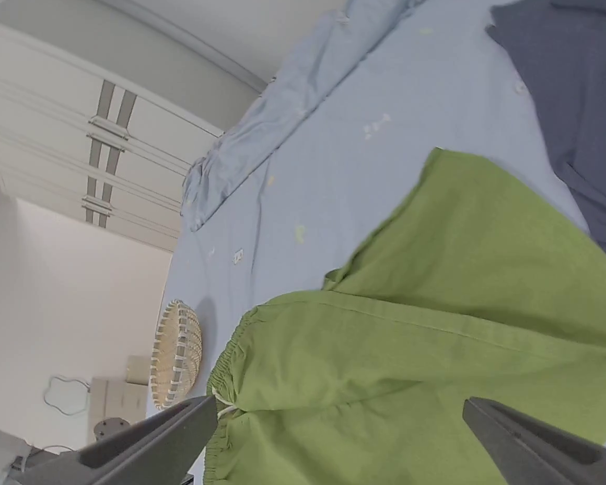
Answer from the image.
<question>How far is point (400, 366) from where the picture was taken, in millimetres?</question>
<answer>It's roughly 178 mm from the lens.</answer>
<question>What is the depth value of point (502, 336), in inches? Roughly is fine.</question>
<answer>5 in from the camera.</answer>
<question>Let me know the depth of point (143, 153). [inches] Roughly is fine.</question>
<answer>That's 56 in.</answer>
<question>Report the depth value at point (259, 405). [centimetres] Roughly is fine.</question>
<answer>Close to 30 cm.</answer>
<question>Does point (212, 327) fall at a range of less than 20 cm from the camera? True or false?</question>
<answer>false</answer>
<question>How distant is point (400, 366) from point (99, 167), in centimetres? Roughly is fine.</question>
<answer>That's roughly 197 cm.</answer>
